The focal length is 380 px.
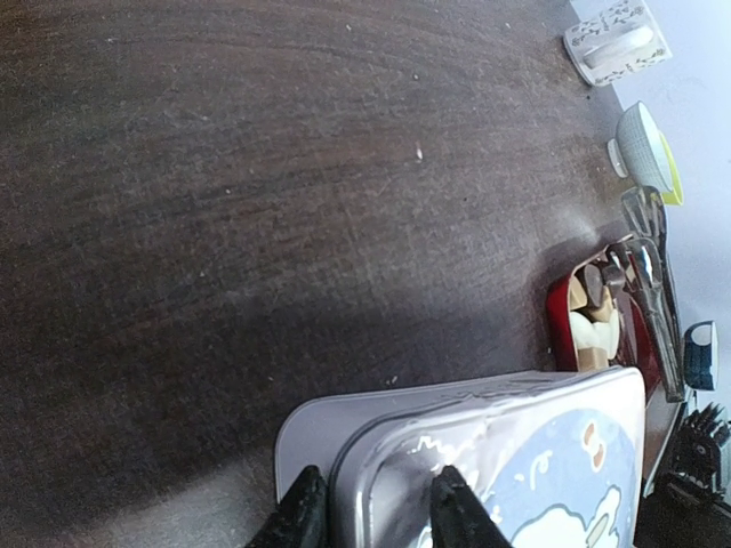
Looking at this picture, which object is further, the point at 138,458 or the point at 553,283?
the point at 553,283

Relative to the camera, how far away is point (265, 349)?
0.132 meters

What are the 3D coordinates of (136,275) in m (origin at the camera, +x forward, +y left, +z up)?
(0.109, 0.078, 0.003)

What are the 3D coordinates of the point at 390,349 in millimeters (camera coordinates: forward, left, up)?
(163, -6, -27)

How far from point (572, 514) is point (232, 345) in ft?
0.479

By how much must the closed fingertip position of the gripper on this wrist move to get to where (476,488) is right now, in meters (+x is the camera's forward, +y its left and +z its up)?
(0.004, -0.028, -0.005)

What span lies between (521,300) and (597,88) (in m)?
0.402

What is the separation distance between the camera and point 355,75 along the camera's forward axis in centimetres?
17.4

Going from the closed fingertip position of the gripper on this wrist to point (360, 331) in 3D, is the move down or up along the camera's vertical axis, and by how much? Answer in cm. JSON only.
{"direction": "up", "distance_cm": 3.4}

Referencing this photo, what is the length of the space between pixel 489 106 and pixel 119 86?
22.2 cm

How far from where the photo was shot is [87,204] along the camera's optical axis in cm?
10.1

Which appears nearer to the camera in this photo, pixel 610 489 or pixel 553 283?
pixel 610 489

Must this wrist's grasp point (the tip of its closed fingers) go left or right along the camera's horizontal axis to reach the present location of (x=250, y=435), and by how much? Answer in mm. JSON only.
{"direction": "left", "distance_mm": 45}

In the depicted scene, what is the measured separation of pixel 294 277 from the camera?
142mm

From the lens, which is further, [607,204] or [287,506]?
[607,204]

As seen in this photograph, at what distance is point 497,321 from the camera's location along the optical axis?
8.13 inches

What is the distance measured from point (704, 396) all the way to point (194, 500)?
0.826 m

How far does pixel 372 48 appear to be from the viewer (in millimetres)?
184

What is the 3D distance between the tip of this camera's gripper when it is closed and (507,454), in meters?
0.040

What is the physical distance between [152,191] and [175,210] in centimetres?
1.1

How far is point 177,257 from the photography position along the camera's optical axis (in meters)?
0.118

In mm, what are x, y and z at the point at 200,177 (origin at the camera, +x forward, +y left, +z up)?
(125, 63, 39)

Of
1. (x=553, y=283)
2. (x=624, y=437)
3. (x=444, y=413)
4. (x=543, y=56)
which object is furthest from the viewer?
(x=543, y=56)

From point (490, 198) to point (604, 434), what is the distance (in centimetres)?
14.5

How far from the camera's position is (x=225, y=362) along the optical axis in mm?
123

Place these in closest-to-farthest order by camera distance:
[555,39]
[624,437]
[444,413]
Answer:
[444,413], [624,437], [555,39]

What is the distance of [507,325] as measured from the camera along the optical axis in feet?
0.694
